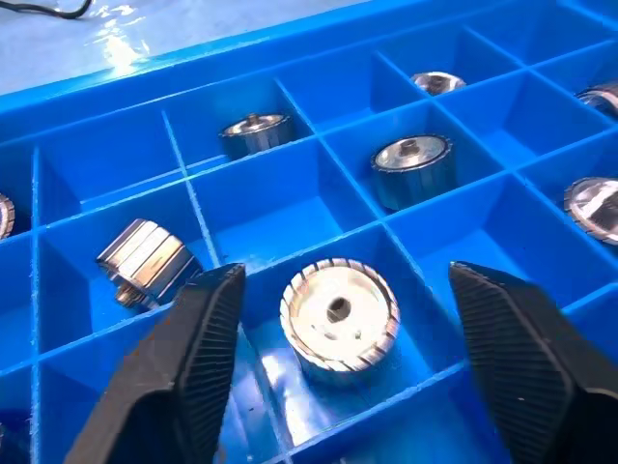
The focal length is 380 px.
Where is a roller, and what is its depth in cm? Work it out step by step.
Pixel: (339, 313)
Edges: (291, 345), (393, 294)
Size in the image = √((393 - 291)² + (345 - 294)²) = 114 px
Real size ≈ 3.6 cm
Depth = focal length × real size / size in the image = 380 × 3.6 / 114 = 12.0 cm
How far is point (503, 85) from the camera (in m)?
0.18
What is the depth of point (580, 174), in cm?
16.5
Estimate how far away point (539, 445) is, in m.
0.06
